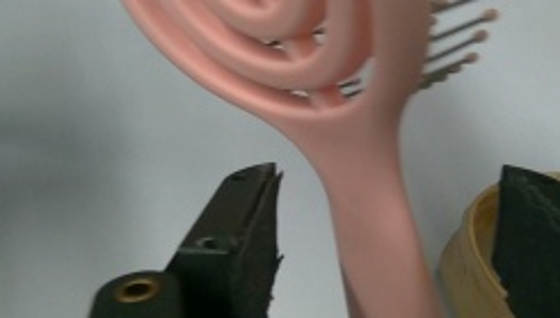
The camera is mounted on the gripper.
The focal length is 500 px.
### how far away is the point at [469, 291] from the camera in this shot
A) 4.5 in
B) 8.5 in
B

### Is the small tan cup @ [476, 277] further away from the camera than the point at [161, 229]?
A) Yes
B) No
B

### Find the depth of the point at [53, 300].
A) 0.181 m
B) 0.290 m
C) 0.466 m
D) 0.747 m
B

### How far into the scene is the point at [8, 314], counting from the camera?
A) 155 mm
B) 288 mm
B

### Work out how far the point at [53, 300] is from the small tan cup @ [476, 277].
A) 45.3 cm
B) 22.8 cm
B

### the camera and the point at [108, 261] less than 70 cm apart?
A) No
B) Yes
B

